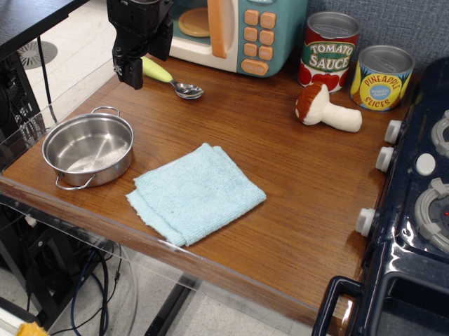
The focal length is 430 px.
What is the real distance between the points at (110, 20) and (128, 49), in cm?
4.2
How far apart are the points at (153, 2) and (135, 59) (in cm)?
6.4
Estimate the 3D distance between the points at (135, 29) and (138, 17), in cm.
1.8
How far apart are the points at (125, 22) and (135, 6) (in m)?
0.04
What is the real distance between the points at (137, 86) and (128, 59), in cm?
4.2
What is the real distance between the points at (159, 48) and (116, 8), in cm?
8.6
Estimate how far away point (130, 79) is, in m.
0.47
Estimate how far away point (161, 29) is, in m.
0.47
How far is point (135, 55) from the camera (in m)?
0.45
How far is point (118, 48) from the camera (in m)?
0.42
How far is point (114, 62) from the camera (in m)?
0.45
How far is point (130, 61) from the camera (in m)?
0.44
